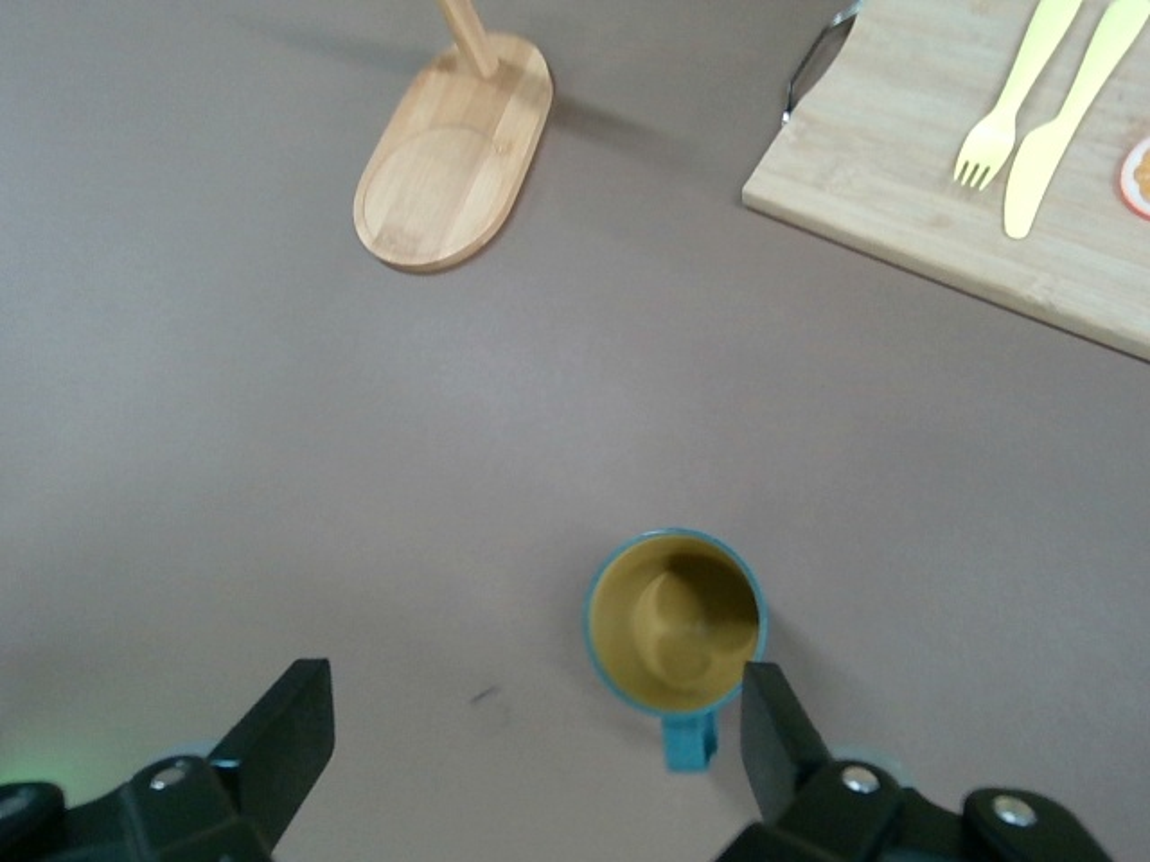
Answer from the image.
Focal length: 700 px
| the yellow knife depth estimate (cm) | 40.7 |
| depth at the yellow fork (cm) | 41.6 |
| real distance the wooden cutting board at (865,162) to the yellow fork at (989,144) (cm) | 7.0 |
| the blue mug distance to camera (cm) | 39.8 |
